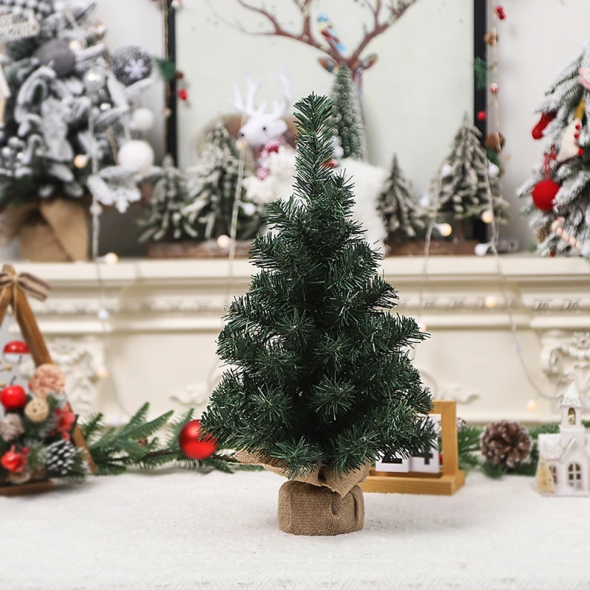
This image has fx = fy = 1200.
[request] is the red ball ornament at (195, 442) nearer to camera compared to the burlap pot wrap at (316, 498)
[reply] No
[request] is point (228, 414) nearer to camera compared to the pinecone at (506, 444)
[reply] Yes
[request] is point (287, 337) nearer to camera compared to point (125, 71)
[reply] Yes
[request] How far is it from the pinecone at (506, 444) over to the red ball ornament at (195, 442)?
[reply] 41 cm or so.
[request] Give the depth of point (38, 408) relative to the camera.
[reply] The depth is 152 cm.
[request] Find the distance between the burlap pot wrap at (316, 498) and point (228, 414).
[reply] That's roughly 14 cm.
